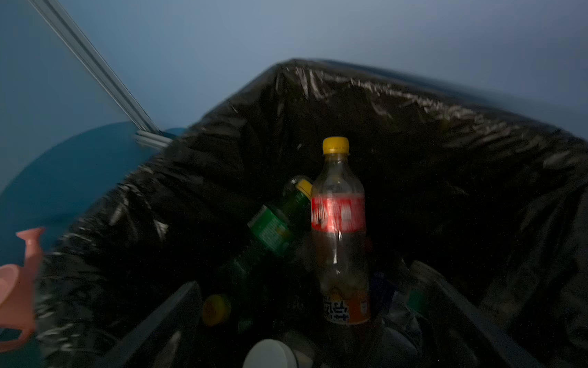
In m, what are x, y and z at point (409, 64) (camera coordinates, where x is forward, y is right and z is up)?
(0.264, 0.142, 0.137)

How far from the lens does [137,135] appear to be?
70.8 centimetres

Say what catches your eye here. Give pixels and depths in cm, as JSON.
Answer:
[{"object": "green bottle", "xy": [274, 228], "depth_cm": 30.2}]

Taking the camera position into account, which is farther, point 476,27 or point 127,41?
point 127,41

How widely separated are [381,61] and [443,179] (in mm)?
155

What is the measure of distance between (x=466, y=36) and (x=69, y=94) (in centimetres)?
79.3

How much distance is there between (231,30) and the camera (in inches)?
13.87

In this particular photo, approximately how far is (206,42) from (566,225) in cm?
48.8

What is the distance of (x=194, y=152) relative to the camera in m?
0.236

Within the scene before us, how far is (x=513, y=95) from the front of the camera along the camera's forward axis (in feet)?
0.778

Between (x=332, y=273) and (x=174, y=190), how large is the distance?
0.588 feet

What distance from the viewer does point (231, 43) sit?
1.223 feet

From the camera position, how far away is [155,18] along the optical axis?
40.8cm

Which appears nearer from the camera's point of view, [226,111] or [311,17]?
[226,111]

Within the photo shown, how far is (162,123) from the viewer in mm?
710

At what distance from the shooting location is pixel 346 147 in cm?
26.1

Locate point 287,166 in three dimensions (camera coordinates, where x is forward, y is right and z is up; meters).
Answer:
(0.330, -0.007, 0.025)
